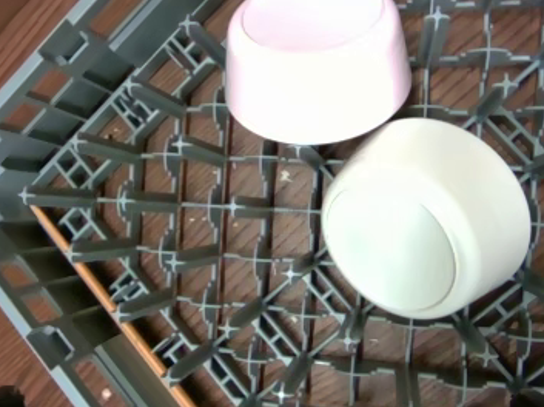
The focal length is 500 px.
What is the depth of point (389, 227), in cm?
26.6
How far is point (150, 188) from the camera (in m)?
0.417
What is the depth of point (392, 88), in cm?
28.2
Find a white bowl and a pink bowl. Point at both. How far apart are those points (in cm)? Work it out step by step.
White bowl: at (426, 211), depth ≈ 24.8 cm
Pink bowl: at (319, 65), depth ≈ 26.4 cm
Gap across the image ≈ 9.3 cm
Depth gap = 26.4 - 24.8 = 1.6 cm
Total distance = √(gap across the image² + depth gap²) = √(9.3² + 1.6²) = 9.4 cm
